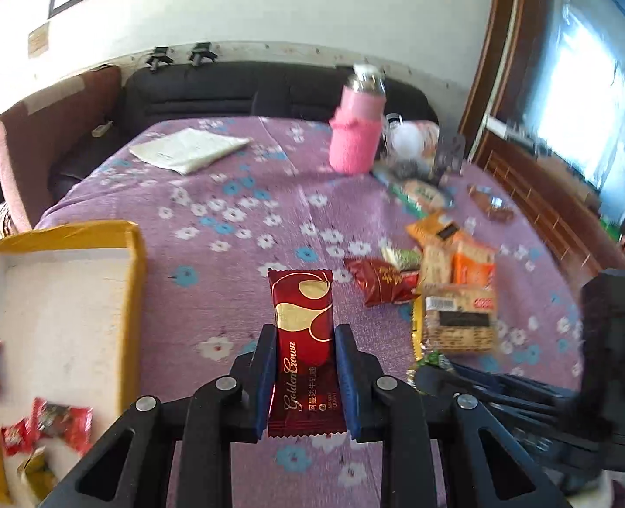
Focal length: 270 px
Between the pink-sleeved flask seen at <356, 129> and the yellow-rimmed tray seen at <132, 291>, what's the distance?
0.371 m.

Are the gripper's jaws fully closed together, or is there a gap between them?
There is a gap between them.

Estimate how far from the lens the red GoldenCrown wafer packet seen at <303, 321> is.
0.117 m.

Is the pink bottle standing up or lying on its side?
The pink bottle is standing upright.

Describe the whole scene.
A table covered with a purple floral cloth holds a pile of wrapped snacks, a pink bottle, a folded white cloth or paper and a yellow-edged tray with a few small wrapped items in it. Dark gripper jaws reach in from the bottom, with a red and gold snack packet between them. Behind the table are a dark sofa and a pale wall, with a bright window on the right.

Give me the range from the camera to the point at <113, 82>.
1.073 m.

